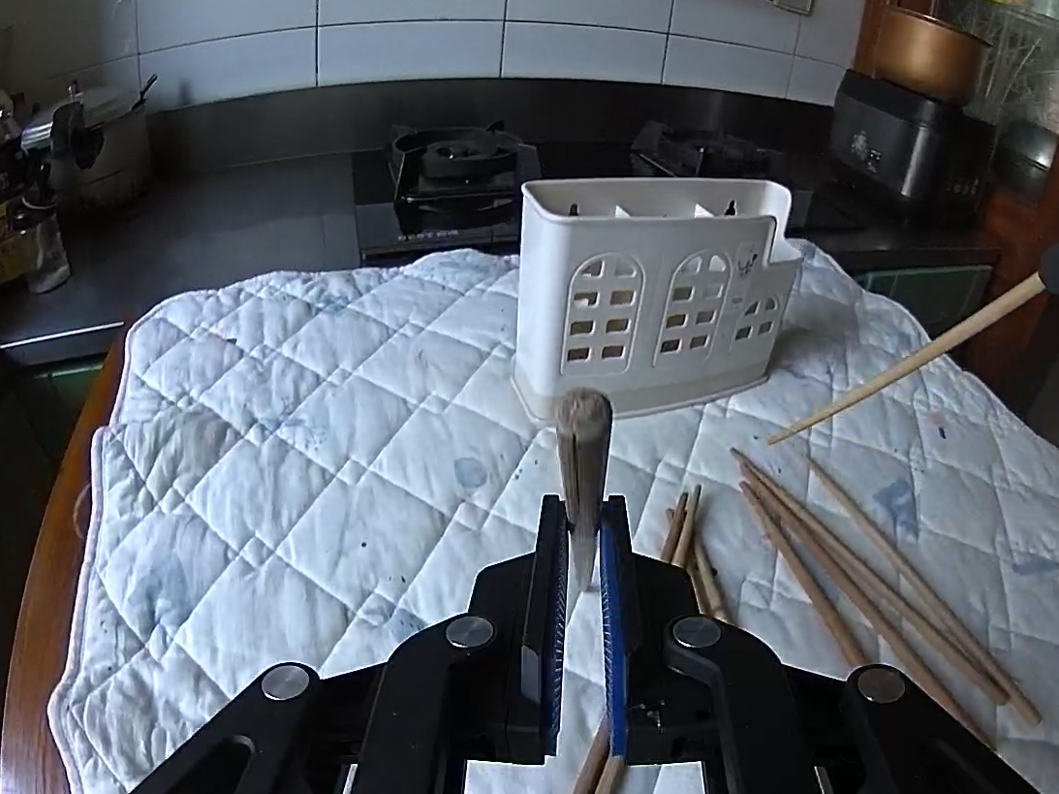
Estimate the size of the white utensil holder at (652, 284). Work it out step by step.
Physical size ≈ 15.6 cm
Edges: (656, 178), (656, 411)
Size in pixels = 411 - 178 = 233 px
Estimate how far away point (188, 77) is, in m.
0.76
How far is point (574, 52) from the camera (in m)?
1.00
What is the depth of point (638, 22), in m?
1.01
